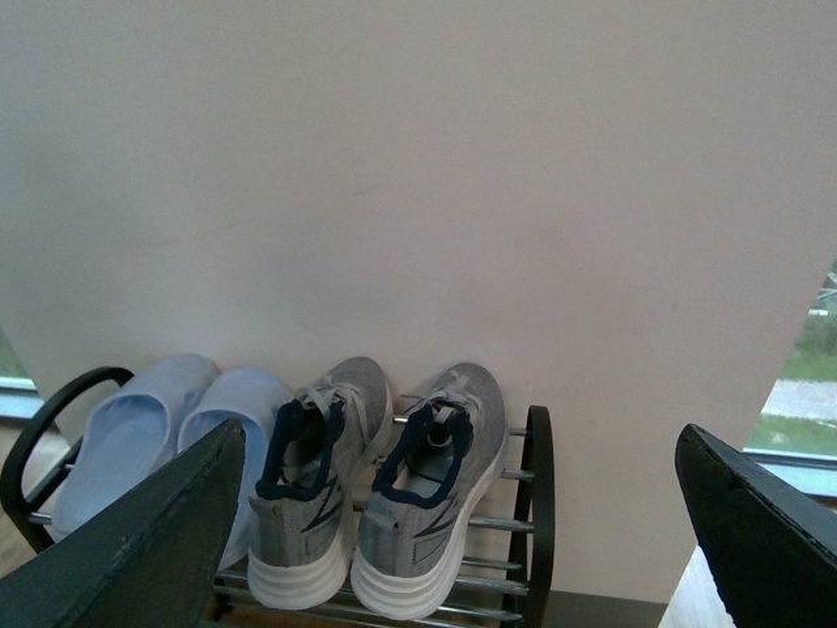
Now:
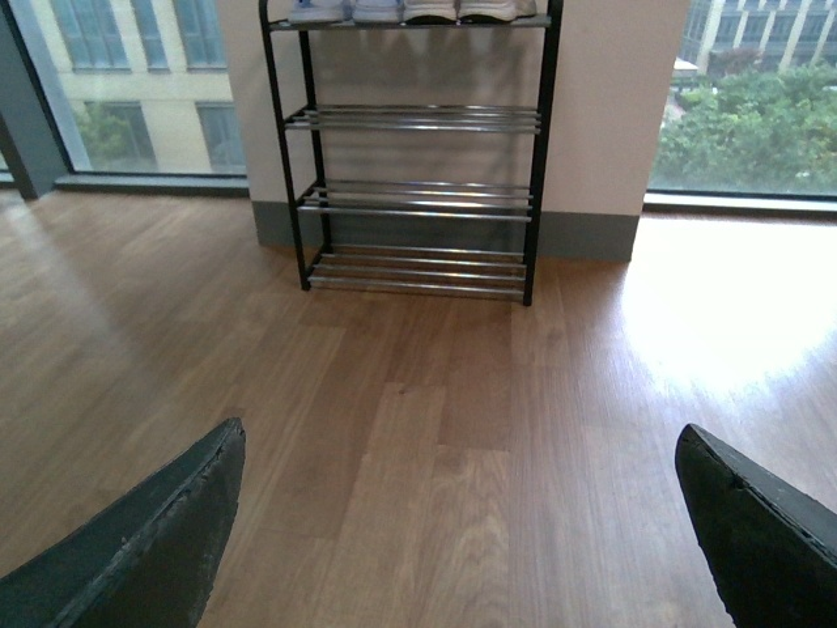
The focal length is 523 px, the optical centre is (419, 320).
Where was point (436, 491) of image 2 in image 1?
hidden
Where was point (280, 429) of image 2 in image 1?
hidden
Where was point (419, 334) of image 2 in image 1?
hidden
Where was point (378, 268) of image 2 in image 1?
hidden
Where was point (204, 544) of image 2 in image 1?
on the gripper
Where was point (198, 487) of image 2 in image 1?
on the gripper
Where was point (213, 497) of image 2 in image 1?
on the gripper
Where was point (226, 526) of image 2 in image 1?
on the gripper
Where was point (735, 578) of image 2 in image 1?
on the gripper
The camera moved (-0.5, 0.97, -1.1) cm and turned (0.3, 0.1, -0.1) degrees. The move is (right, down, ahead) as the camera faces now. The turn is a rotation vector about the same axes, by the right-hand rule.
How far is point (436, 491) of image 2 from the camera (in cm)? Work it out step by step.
In image 1: hidden, so can't triangulate
Depth by eye ~ 70.6 cm
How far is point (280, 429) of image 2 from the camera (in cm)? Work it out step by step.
In image 1: hidden, so can't triangulate
Depth by eye ~ 80.6 cm
